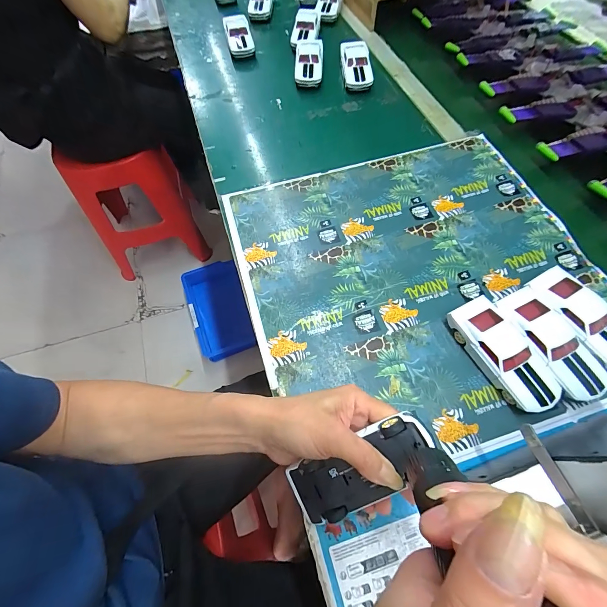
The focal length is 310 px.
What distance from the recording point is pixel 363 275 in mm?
413

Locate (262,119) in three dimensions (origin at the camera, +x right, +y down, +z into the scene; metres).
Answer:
(-0.077, -0.344, 0.574)

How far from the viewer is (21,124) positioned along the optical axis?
31.55 inches

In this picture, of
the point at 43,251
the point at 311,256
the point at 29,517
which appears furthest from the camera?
the point at 43,251

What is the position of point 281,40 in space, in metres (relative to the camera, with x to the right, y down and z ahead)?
(-0.049, -0.598, 0.700)

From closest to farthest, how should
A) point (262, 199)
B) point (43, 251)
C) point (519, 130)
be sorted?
point (262, 199) → point (519, 130) → point (43, 251)

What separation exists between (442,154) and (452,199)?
101 millimetres

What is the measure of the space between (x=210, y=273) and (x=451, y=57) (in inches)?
39.81

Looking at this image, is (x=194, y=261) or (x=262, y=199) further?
(x=194, y=261)

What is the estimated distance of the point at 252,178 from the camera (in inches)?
19.48

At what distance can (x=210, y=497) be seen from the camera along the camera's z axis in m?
0.47

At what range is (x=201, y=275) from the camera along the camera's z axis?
1270mm

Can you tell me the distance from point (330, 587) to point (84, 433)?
0.27 m

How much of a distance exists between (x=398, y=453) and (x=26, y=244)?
6.201 ft

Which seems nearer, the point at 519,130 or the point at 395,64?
the point at 519,130

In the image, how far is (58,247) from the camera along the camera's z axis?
1.47 m

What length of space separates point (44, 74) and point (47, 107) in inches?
2.74

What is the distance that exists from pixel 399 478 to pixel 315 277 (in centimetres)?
24.8

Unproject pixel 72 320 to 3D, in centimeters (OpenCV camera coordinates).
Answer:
(-94.0, 6.7, 125.1)

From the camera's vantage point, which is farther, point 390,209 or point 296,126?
point 296,126

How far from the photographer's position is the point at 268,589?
42.4 centimetres

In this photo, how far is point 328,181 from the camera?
0.49 m

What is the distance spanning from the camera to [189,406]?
11.89 inches
